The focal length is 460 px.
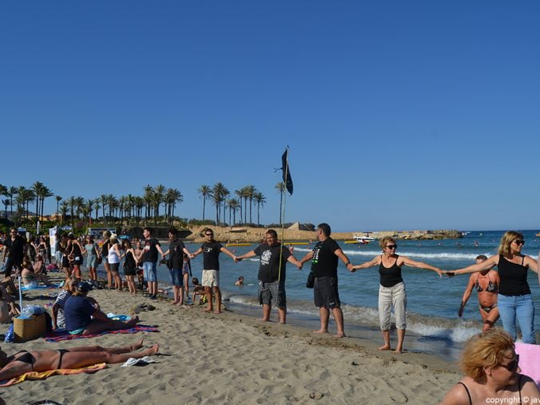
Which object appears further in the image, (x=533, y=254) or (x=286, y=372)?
(x=533, y=254)

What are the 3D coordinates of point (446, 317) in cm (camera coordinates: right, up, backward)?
(440, -286, -1155)

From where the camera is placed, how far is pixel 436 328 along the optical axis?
1006cm

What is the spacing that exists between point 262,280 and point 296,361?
317 cm

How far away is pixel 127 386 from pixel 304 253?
50331 millimetres

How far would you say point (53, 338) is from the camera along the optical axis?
736cm

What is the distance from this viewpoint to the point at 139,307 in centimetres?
1088

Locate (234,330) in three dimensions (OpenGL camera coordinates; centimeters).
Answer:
(-67, -239, -865)

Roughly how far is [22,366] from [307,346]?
393 centimetres

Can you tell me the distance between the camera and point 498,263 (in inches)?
221

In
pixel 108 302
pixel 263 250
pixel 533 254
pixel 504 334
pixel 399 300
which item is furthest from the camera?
pixel 533 254

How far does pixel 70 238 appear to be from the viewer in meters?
17.0

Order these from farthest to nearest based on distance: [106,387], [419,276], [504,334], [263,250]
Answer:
1. [419,276]
2. [263,250]
3. [106,387]
4. [504,334]

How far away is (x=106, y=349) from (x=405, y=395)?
381 cm

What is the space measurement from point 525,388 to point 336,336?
582 centimetres

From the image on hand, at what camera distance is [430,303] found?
14.0 m

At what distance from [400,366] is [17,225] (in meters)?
85.7

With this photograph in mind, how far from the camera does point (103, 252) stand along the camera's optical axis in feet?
59.0

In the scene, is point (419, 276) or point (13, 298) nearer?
point (13, 298)

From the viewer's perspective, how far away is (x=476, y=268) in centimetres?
561

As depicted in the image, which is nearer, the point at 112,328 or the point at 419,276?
the point at 112,328

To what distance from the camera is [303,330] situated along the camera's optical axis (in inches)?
354

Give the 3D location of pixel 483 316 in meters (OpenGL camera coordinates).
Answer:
(3.34, -1.79, -7.27)
